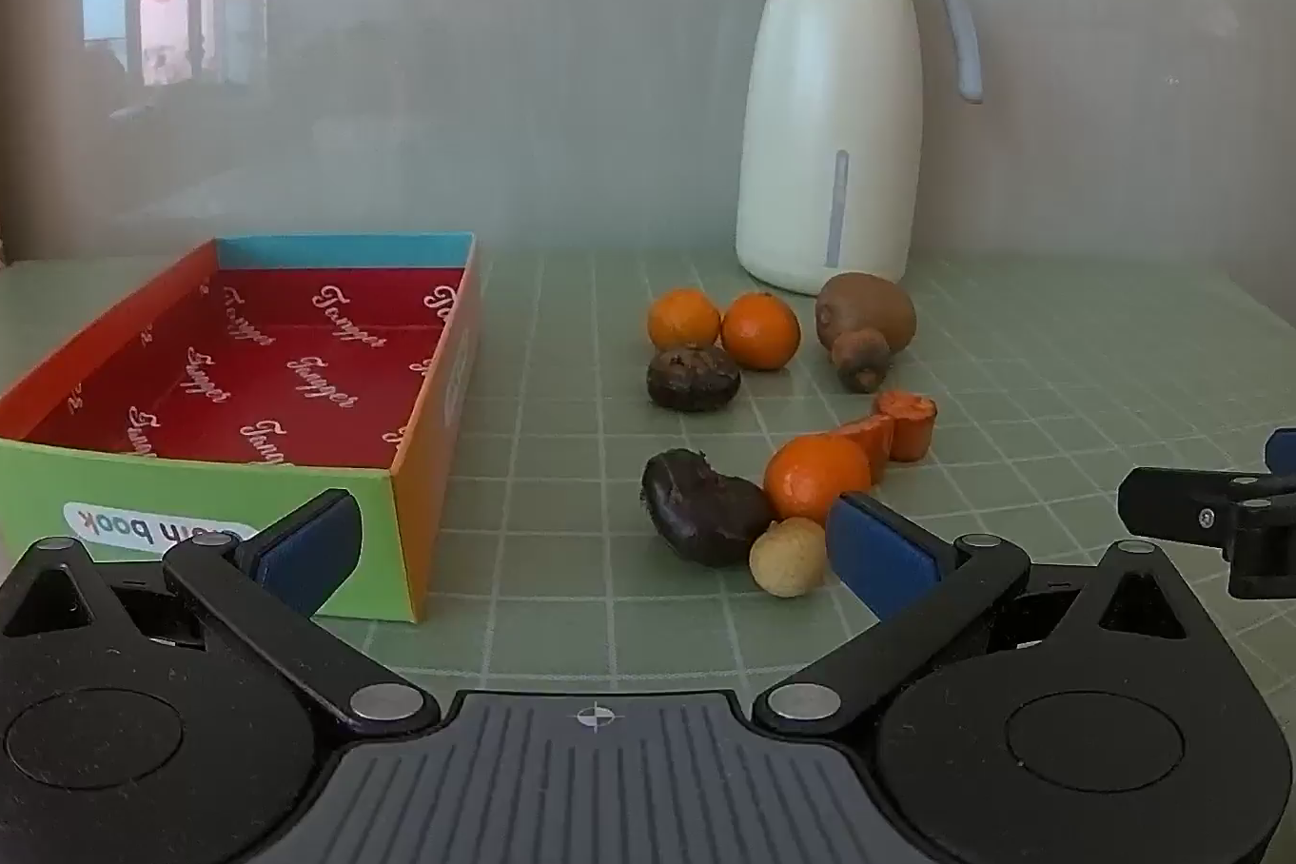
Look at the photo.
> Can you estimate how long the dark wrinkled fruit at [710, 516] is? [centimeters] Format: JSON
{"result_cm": 4.3}
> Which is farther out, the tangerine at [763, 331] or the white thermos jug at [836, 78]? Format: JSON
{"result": "white thermos jug"}
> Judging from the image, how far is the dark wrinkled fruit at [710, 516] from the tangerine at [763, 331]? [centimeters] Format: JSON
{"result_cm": 15.9}
